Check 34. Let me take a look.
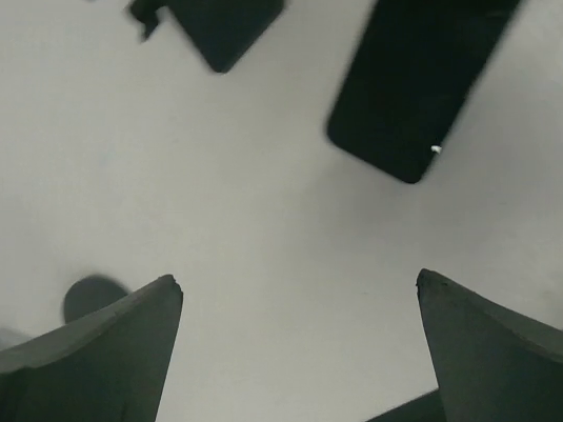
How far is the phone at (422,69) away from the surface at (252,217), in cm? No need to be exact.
15 centimetres
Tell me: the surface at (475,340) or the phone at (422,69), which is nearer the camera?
the surface at (475,340)
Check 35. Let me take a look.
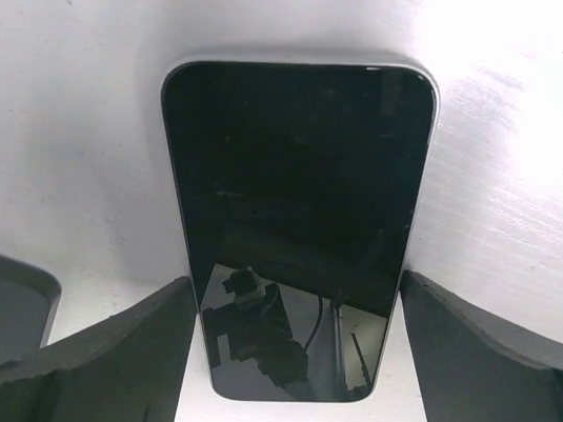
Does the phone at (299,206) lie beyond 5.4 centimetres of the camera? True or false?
true
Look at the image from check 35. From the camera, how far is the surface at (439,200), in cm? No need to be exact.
13 centimetres
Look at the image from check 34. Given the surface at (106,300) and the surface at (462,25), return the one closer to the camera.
the surface at (462,25)
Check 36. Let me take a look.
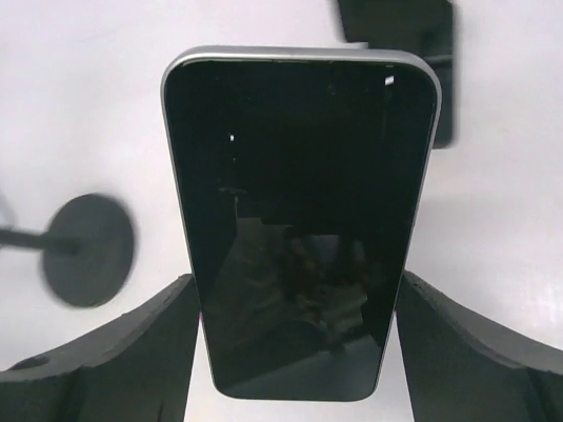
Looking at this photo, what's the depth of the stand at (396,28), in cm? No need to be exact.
25 centimetres
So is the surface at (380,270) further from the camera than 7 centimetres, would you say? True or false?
true
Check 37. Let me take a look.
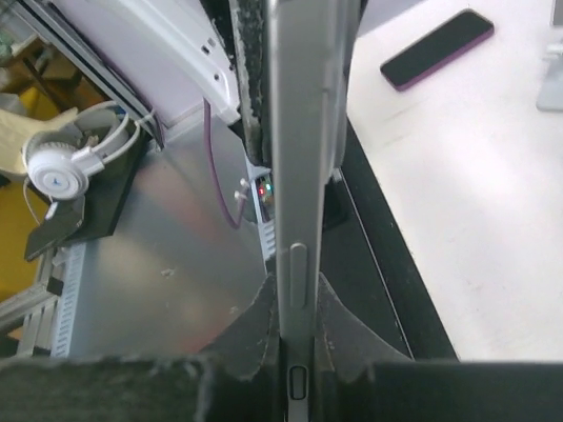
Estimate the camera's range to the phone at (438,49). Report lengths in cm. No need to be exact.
56 centimetres
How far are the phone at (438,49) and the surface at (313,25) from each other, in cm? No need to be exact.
57 centimetres
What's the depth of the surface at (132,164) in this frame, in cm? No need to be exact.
77 centimetres
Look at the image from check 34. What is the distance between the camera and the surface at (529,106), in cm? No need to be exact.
21 centimetres
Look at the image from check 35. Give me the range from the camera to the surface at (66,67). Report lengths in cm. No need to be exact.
11 centimetres
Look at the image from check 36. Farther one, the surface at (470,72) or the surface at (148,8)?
the surface at (148,8)
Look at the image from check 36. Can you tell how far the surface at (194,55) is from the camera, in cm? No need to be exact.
10 centimetres
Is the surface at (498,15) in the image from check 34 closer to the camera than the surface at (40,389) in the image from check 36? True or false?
false
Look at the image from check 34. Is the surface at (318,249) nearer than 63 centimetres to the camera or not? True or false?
true
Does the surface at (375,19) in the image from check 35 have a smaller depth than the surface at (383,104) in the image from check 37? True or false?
true
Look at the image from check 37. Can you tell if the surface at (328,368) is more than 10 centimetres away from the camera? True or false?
false
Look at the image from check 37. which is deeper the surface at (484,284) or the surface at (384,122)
the surface at (384,122)
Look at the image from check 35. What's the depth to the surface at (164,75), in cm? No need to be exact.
11 centimetres
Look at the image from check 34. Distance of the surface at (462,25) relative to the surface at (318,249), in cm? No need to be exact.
16 centimetres
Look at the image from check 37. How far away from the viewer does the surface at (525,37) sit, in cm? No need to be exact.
50 centimetres
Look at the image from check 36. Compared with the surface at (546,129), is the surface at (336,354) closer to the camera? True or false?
true
